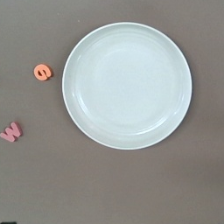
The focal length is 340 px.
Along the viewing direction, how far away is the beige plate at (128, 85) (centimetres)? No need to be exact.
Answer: 54 centimetres.
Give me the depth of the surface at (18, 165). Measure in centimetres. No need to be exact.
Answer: 60 centimetres.
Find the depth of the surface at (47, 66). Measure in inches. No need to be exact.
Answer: 22 inches.
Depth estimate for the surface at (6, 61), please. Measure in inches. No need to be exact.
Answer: 22 inches.
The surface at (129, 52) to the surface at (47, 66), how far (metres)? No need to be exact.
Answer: 0.13 metres.
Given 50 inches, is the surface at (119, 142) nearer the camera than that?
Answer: Yes.
